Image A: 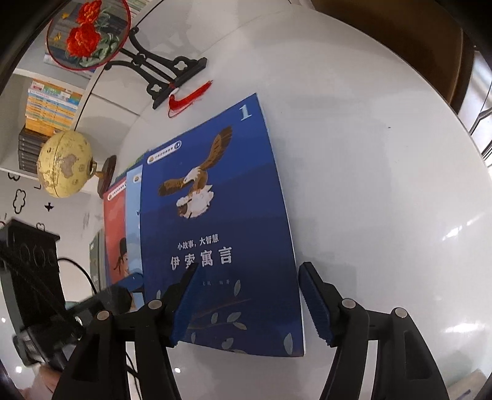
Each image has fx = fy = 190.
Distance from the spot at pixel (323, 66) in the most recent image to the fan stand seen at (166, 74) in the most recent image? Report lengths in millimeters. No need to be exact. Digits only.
298
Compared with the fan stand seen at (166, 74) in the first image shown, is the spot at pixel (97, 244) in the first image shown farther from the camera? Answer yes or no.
Yes
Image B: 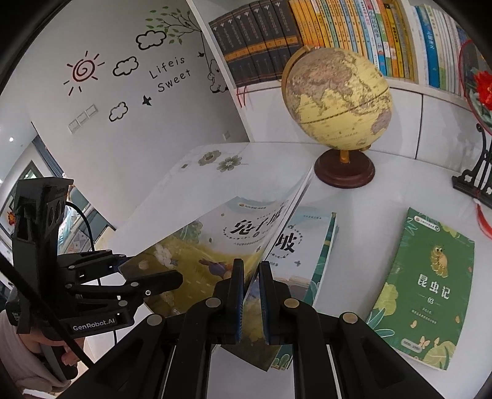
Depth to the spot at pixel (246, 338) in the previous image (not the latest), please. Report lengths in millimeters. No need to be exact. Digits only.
117
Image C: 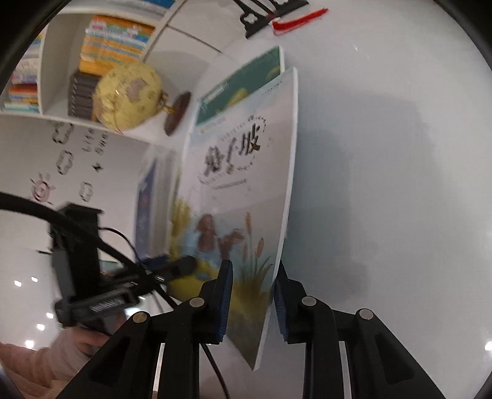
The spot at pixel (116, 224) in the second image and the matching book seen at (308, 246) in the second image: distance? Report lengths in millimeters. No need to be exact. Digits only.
1532
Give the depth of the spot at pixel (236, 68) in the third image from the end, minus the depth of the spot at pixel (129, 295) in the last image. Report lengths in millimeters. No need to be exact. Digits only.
88
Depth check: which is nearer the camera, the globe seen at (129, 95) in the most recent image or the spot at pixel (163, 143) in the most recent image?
globe seen at (129, 95) in the most recent image
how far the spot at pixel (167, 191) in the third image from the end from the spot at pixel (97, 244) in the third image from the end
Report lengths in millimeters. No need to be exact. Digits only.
394
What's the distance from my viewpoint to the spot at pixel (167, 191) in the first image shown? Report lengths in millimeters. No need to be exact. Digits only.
185
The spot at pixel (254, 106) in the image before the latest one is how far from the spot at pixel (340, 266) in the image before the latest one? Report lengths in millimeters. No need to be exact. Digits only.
456
